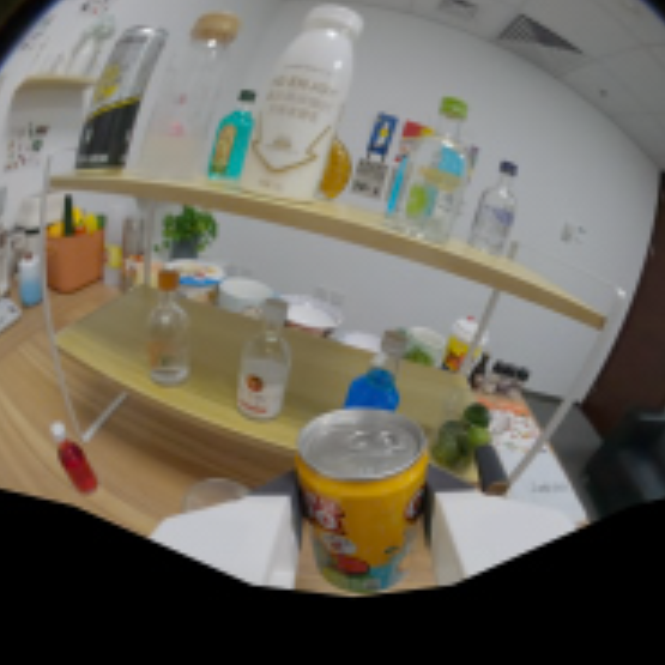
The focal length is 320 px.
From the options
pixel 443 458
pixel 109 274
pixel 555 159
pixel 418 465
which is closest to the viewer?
pixel 418 465

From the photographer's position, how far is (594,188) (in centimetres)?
151.7

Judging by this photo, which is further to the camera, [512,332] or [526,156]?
[512,332]

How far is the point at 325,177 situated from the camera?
0.267m

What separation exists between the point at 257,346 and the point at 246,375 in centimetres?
2.4

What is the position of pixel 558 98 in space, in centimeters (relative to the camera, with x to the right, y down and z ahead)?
(160.5, -166.9, 127.7)

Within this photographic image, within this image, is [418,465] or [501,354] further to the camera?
[501,354]

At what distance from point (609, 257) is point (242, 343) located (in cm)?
273.5

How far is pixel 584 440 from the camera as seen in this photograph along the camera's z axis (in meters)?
1.801

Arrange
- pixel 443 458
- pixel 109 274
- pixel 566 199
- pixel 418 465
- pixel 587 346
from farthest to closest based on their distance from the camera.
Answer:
pixel 587 346, pixel 566 199, pixel 109 274, pixel 443 458, pixel 418 465

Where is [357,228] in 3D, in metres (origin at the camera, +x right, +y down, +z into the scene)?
(0.013, -0.054, 0.157)

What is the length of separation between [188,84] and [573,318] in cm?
30.7

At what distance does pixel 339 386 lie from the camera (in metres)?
0.321

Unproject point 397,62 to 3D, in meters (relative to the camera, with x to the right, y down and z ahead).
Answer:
(0.380, -1.707, 1.398)

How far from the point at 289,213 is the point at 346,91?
9.3 cm

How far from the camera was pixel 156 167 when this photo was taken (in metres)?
0.170

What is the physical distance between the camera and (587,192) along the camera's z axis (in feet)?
5.066

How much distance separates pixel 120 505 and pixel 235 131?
0.421m

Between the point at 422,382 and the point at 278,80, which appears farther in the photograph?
the point at 422,382

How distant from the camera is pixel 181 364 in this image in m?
0.247

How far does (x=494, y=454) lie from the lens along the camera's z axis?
0.199m

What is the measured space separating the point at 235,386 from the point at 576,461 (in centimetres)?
237.3

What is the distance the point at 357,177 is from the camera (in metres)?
1.761
